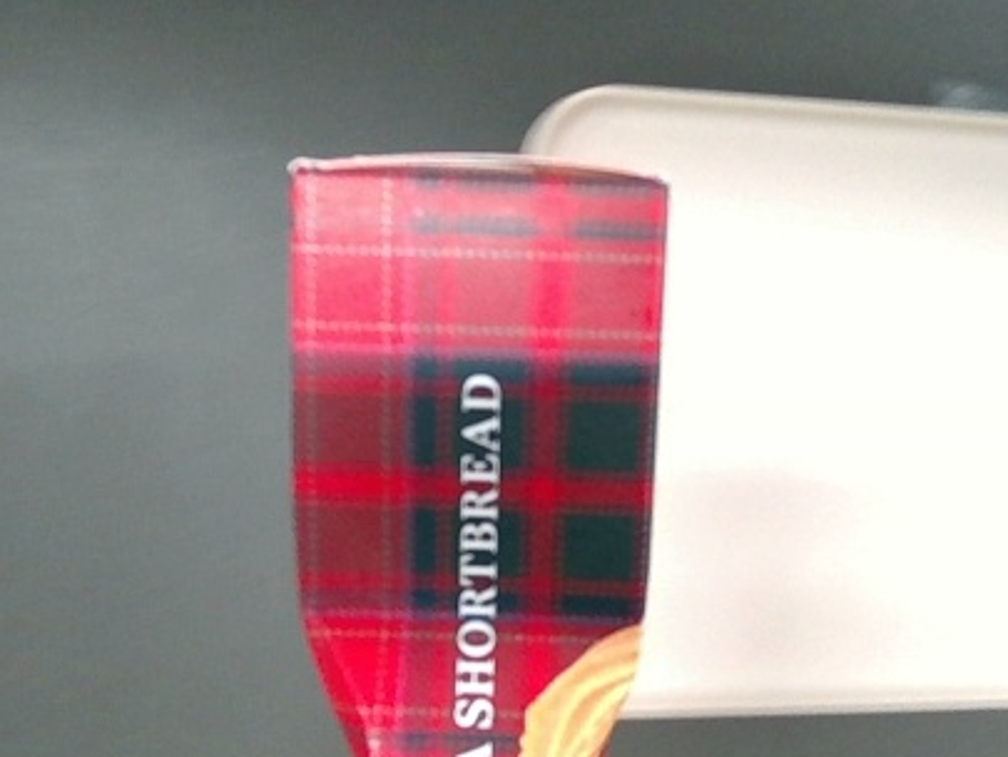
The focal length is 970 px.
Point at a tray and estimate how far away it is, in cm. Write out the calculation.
Location: (944, 317)
Endpoints: (887, 708), (922, 111)
Size in pixels = √((922 - 887)² + (708 - 111)²) = 598 px
Physical size ≈ 27.1 cm
Depth = focal length · physical size / size in pixels = 970 · 27.1 / 598 = 44.0 cm
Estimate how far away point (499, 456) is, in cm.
10.1
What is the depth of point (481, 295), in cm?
9.9
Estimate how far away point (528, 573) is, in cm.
10.4
